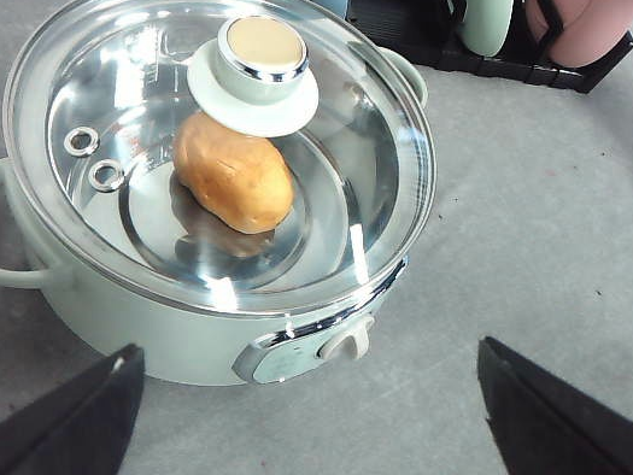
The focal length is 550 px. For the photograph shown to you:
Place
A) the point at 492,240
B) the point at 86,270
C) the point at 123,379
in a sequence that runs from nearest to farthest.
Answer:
the point at 123,379 < the point at 86,270 < the point at 492,240

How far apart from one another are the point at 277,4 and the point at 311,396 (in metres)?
0.277

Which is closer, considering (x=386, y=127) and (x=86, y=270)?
(x=86, y=270)

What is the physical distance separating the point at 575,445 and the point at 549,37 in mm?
619

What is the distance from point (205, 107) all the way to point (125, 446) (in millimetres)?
195

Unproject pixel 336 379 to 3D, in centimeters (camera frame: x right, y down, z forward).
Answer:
(1.5, 10.4, 40.5)

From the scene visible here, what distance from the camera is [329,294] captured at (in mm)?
283

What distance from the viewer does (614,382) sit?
0.471 metres

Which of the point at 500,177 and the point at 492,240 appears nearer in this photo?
the point at 492,240

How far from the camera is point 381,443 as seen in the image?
391 mm

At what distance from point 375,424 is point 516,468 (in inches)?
11.83

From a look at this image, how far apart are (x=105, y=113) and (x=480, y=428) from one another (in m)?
0.349

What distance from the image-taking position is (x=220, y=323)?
26.3 cm

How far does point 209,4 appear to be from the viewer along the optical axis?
1.200 ft

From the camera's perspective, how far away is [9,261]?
380 mm

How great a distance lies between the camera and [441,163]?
544 mm

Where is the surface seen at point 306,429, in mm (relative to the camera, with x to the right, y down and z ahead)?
(-7, 132, 381)

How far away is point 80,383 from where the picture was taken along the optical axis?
104 millimetres

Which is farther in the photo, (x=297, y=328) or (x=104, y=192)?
(x=104, y=192)

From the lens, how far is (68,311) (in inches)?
12.38

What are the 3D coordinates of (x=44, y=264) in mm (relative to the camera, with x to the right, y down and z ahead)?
(-137, 14, 278)

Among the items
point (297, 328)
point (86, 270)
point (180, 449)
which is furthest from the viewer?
point (180, 449)

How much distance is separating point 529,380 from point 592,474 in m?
0.023
